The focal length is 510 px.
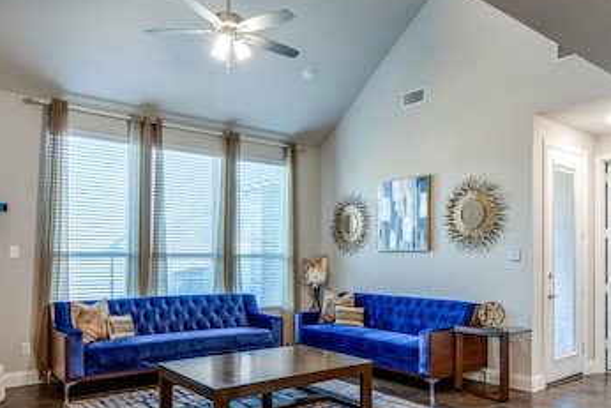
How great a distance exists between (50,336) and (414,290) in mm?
3741

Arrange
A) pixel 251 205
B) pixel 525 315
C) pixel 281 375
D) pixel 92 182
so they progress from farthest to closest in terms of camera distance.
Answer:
pixel 251 205 > pixel 92 182 > pixel 525 315 > pixel 281 375

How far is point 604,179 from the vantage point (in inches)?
212

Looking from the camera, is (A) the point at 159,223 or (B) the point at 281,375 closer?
(B) the point at 281,375

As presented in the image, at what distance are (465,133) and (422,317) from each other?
2004mm

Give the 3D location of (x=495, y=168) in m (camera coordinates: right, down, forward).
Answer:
(1.93, -0.35, 5.06)

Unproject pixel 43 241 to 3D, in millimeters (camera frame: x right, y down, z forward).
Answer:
(-2583, 398, 5465)

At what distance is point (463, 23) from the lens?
5505 millimetres

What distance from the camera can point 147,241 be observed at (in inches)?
234

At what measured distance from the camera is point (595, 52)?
329 centimetres

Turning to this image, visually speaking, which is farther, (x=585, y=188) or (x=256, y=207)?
(x=256, y=207)

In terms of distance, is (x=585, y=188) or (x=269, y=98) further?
(x=269, y=98)

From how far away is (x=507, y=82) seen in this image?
5.02 meters

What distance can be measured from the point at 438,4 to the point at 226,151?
3022mm

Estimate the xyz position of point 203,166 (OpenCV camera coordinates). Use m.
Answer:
(-1.20, -0.42, 6.52)

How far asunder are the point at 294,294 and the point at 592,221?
382cm

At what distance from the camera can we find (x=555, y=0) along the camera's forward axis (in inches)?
106

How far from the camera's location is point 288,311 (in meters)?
6.92

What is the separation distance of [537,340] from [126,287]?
436cm

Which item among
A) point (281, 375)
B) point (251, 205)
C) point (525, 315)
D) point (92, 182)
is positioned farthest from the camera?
point (251, 205)

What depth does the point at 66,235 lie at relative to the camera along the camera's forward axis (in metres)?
5.56

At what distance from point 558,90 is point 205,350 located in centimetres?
421

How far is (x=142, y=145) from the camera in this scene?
608 cm
